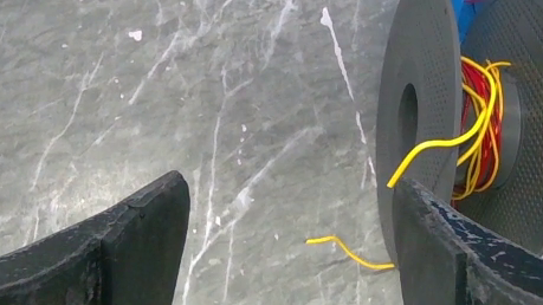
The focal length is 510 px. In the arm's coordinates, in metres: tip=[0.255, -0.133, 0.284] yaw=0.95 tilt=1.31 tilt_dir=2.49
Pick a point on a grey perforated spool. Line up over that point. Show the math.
Grey perforated spool: pixel (421, 70)
Going straight down, the gripper lands at: (266, 287)
Error right in the image ≈ 0.088 m
Error up in the image ≈ 0.114 m
Image right, in the arm's axes = (cos(yaw), sin(yaw)) = (cos(0.95), sin(0.95)) = (0.582, 0.813)
Image up, in the arm's axes = (-sin(yaw), cos(yaw)) = (-0.813, 0.582)
Move = error right × image right + error up × image up = 0.088 × (0.582, 0.813) + 0.114 × (-0.813, 0.582) = (-0.041, 0.138) m
Target = tip + move = (0.255, -0.133) + (-0.041, 0.138) = (0.214, 0.005) m
Distance to move = √((-0.041)² + 0.138²) = 0.144 m
Lined up already (within 0.02 m)? 0.144 ≥ 0.02, so no
